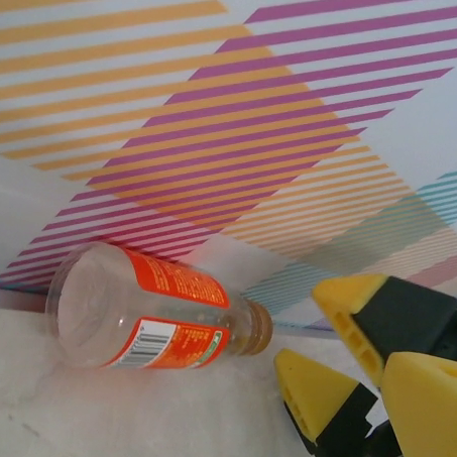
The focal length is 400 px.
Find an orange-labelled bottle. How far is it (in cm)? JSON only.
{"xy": [151, 310], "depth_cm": 17.8}
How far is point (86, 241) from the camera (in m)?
0.199
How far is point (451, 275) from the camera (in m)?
0.418
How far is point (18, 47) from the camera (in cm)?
11.0
